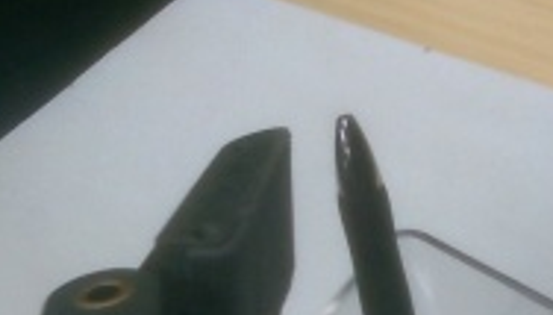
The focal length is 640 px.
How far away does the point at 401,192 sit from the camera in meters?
0.291

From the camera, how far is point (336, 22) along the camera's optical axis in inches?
15.41

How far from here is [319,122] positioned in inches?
13.32

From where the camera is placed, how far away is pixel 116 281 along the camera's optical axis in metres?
0.073

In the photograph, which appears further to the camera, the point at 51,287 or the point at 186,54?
the point at 186,54

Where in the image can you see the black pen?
(380, 278)

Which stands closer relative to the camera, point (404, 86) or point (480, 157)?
point (480, 157)

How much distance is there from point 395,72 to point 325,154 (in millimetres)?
64

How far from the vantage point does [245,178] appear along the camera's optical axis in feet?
0.287

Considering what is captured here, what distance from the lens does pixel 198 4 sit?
452 mm

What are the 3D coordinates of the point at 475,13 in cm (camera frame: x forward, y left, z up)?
(38.6, -12.5, 9.1)

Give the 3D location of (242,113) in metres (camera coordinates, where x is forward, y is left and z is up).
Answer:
(0.362, 0.017, 0.025)

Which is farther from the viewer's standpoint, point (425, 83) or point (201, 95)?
point (201, 95)

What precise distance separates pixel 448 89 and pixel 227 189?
26.0cm

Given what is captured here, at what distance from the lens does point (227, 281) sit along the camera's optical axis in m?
0.072

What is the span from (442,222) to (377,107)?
0.272 ft

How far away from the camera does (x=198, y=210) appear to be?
8.1 centimetres

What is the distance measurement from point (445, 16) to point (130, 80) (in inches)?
7.93
